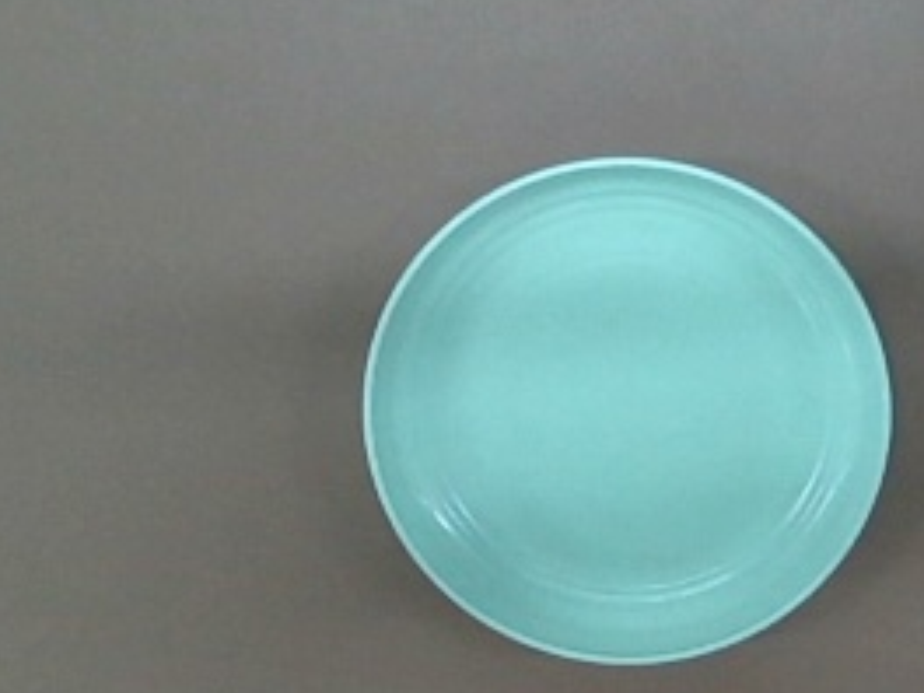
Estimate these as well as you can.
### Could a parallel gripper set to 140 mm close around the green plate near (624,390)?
No.

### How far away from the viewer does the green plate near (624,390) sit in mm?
Approximately 526 mm.

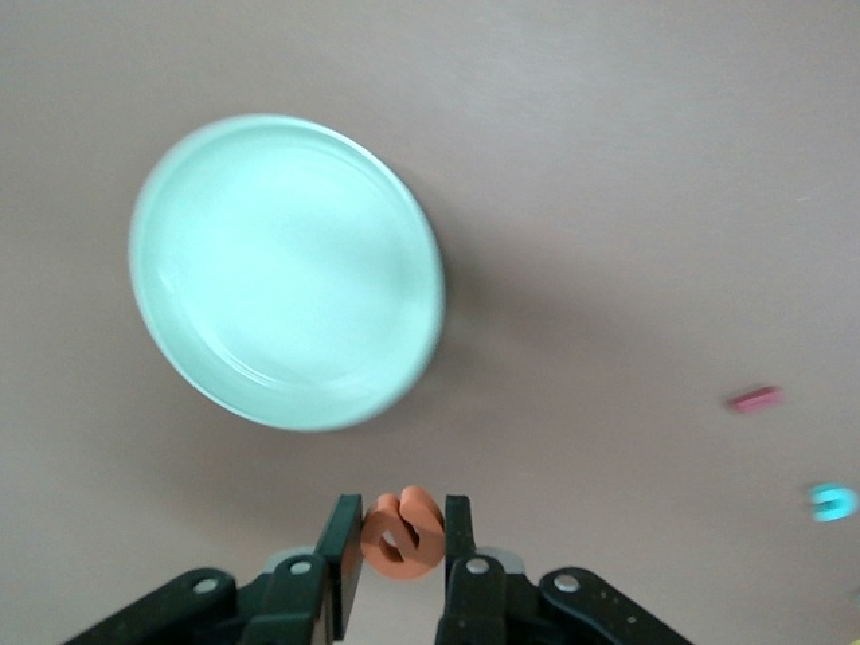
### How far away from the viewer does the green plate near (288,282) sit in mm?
Approximately 344 mm.

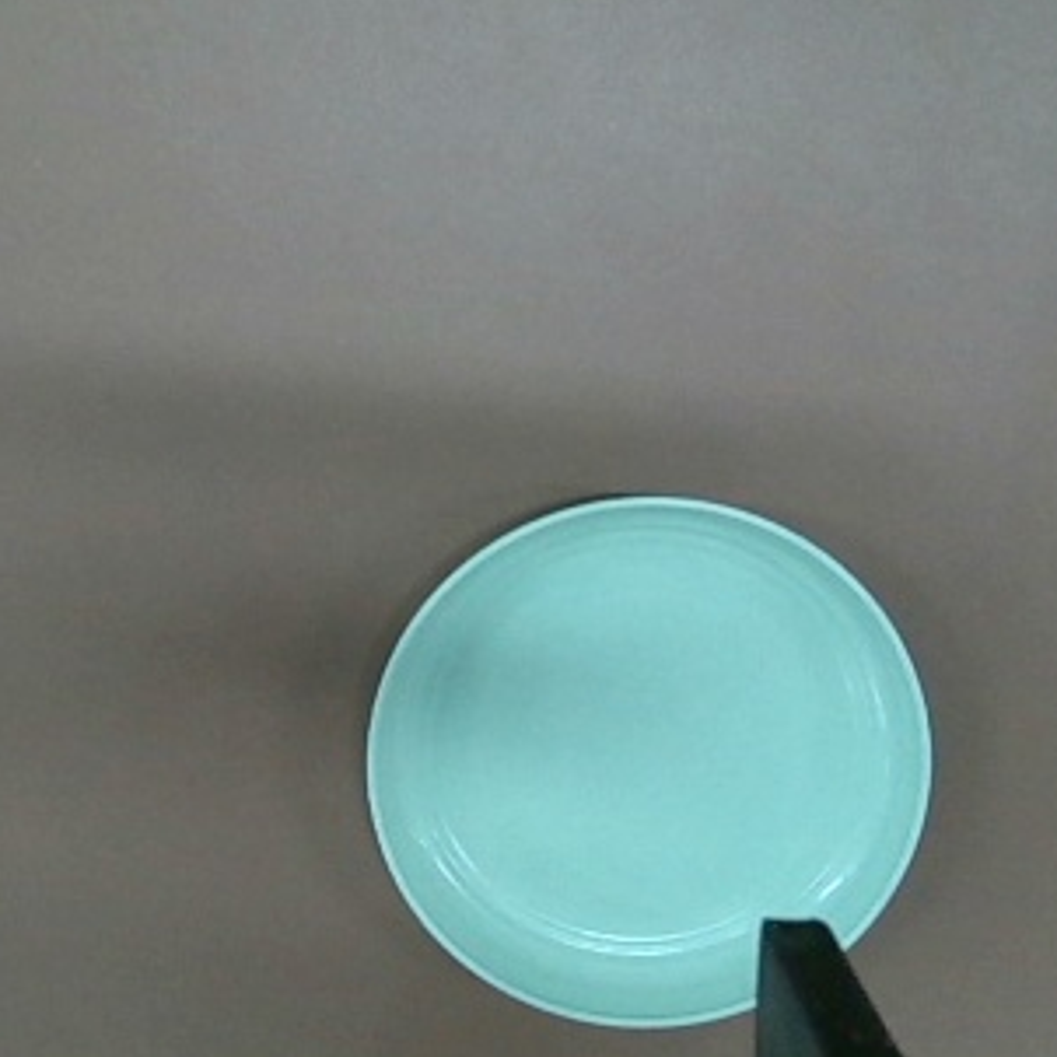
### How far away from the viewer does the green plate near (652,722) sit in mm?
Approximately 493 mm.

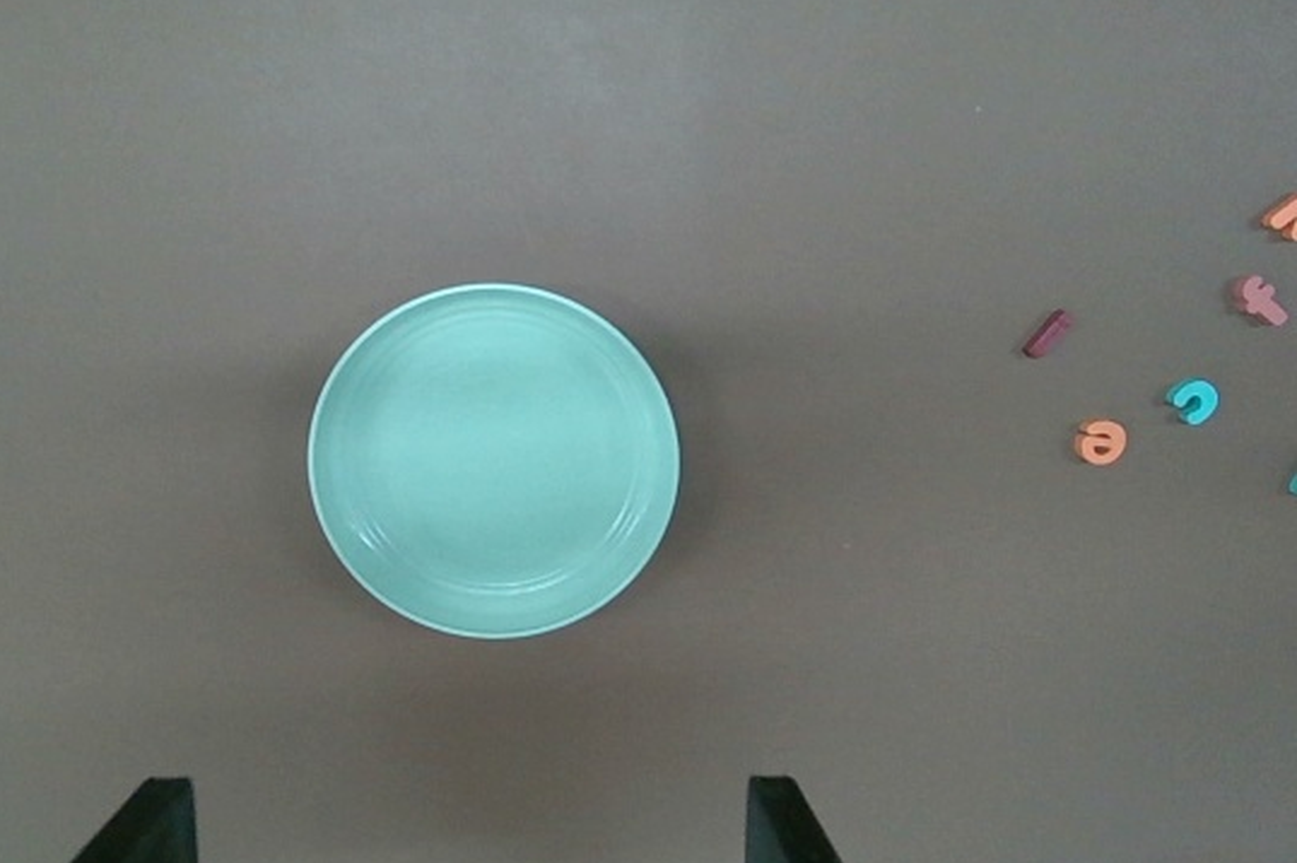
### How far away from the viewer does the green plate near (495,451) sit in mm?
Approximately 517 mm.

